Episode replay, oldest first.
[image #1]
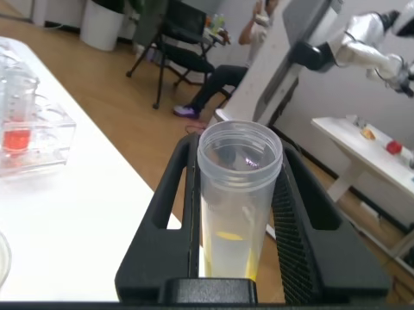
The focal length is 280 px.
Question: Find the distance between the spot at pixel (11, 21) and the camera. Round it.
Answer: Around 2.5 m.

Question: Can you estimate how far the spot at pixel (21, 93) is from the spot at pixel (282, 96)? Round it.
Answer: Around 1.9 m.

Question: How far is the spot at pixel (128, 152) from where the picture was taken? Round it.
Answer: Around 1.7 m.

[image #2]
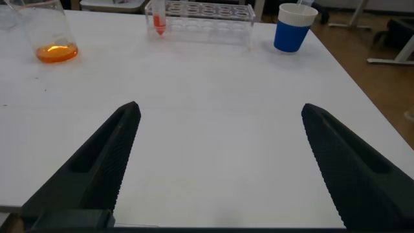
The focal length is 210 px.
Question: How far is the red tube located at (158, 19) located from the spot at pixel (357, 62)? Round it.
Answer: Around 2.2 m.

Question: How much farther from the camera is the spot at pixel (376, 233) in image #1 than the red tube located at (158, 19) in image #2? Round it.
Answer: 1.9 m.

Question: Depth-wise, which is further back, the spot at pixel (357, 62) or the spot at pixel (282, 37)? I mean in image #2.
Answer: The spot at pixel (357, 62).

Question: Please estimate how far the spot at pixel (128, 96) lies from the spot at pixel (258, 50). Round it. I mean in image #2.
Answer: Around 0.3 m.

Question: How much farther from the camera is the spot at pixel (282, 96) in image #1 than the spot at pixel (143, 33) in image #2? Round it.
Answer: 1.5 m.

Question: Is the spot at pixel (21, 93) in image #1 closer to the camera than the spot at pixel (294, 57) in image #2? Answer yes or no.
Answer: Yes.

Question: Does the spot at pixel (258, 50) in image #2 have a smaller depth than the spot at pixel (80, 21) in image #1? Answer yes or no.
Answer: Yes.

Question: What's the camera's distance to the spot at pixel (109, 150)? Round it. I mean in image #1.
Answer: Around 0.5 m.

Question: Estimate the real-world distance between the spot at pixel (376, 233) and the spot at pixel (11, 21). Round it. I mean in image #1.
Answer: Around 3.7 m.

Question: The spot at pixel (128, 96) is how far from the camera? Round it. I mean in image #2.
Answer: Around 0.3 m.

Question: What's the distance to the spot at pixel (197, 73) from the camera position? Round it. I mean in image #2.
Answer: Around 0.4 m.

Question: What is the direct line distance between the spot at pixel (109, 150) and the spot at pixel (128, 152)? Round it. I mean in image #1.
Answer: Around 1.3 m.

